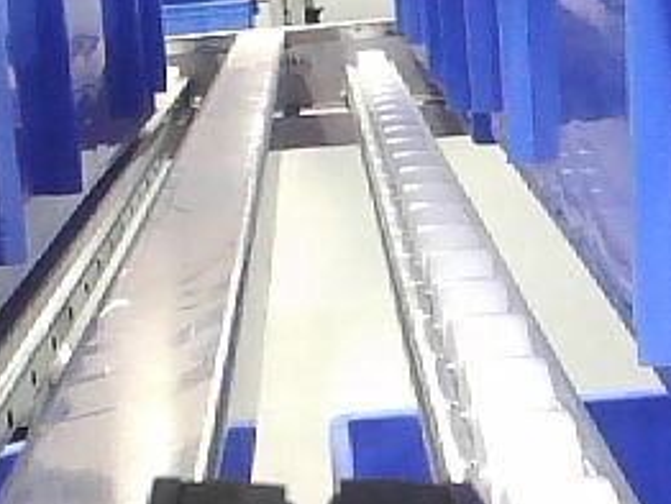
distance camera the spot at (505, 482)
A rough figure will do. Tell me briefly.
Roughly 293 mm.
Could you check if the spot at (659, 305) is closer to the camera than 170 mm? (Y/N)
N
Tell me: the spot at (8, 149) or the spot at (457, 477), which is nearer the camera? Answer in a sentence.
That would be the spot at (457, 477).
